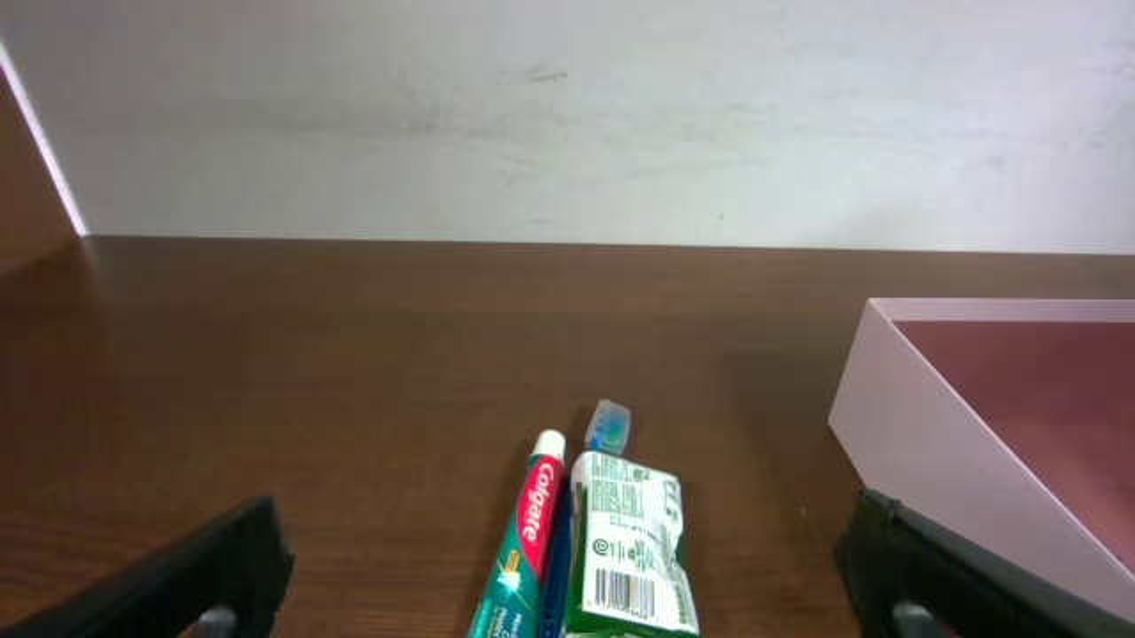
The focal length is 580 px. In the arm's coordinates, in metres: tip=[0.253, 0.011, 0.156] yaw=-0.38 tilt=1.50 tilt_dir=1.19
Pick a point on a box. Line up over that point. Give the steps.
Box: at (1011, 463)
Going straight down, the gripper lands: below the image
Error right in the image ≈ 0.174 m
Error up in the image ≈ 0.101 m
Image right, in the arm's axes = (cos(yaw), sin(yaw)) = (cos(-0.38), sin(-0.38)) = (0.929, -0.371)
Image up, in the arm's axes = (-sin(yaw), cos(yaw)) = (0.371, 0.929)
Move = error right × image right + error up × image up = 0.174 × (0.929, -0.371) + 0.101 × (0.371, 0.929) = (0.199, 0.029) m
Target = tip + move = (0.253, 0.011) + (0.199, 0.029) = (0.452, 0.040) m
Length of the move = √(0.199² + 0.029²) = 0.201 m
Lined up before the move (within 0.02 m)? 0.201 ≥ 0.02, so no
